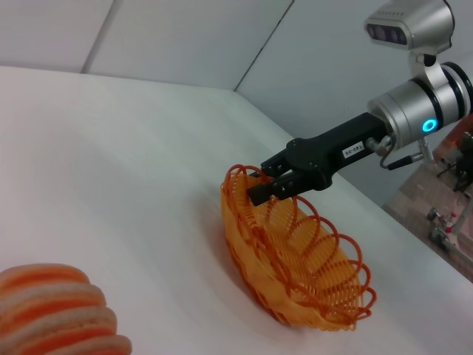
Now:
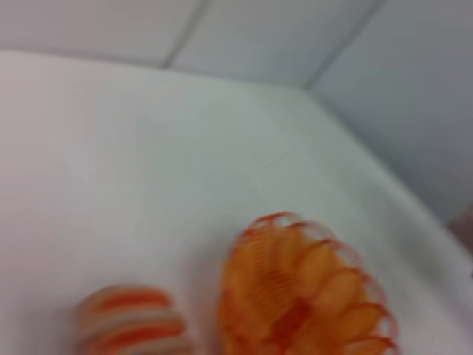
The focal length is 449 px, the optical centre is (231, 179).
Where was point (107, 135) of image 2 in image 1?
[17, 137]
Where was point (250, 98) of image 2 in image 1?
[175, 101]
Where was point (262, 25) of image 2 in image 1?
[175, 27]
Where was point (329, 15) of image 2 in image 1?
[240, 15]
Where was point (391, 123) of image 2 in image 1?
[317, 114]
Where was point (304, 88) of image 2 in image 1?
[230, 92]
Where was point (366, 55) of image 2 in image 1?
[283, 53]
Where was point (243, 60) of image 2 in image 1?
[162, 64]
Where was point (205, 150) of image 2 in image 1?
[130, 147]
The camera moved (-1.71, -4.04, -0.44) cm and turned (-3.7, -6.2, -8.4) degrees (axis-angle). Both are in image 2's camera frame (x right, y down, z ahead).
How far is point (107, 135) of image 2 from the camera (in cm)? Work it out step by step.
In image 1: (17, 137)
Lens distortion: small
Without the rotation = (17, 137) rotated by (3.7, 6.2, 8.4) degrees = (82, 84)
Shift in y = 84 - 135 = -51 px
Pixels from centre = 84 - 179 = -95 px
Depth = (focal length · move down - pixels from centre · move ahead) / shift = (449 · (-4.04) - (-95) · (-0.44)) / (-51) = (-1813.96 - 41.8) / (-51) = -1855.76 / (-51) = 36.4 cm
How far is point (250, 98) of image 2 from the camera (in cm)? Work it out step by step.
In image 1: (175, 101)
Lens distortion: small
Without the rotation = (175, 101) rotated by (3.7, 6.2, 8.4) degrees = (237, 68)
Shift in y = 68 - 98 = -30 px
Pixels from centre = 68 - 179 = -111 px
Depth = (focal length · move down - pixels from centre · move ahead) / shift = (449 · (-4.04) - (-111) · (-0.44)) / (-30) = (-1813.96 - 48.84) / (-30) = -1862.8 / (-30) = 62.1 cm
